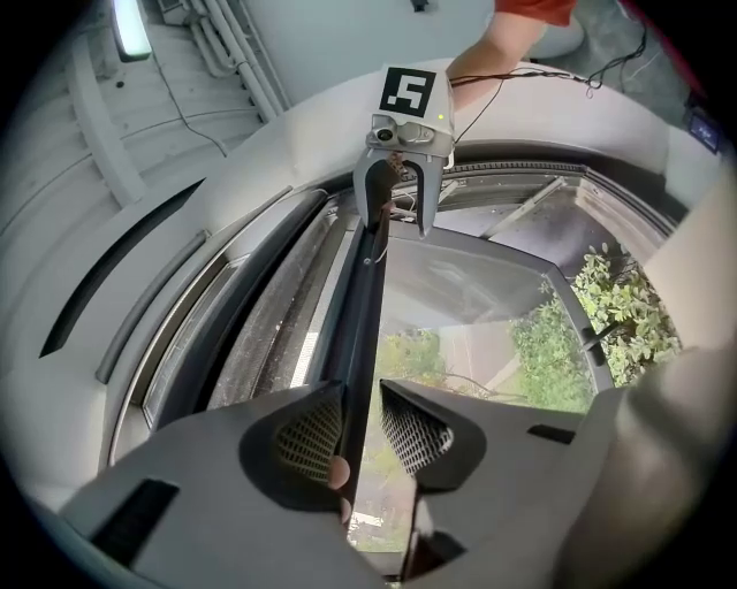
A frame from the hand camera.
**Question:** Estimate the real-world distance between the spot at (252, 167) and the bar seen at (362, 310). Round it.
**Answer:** 0.63 metres

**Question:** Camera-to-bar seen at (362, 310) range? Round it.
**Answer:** 0.14 metres

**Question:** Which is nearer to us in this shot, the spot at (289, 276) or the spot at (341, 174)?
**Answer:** The spot at (289, 276)

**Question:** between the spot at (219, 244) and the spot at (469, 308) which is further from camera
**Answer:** The spot at (469, 308)

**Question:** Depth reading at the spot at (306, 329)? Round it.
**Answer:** 0.27 metres

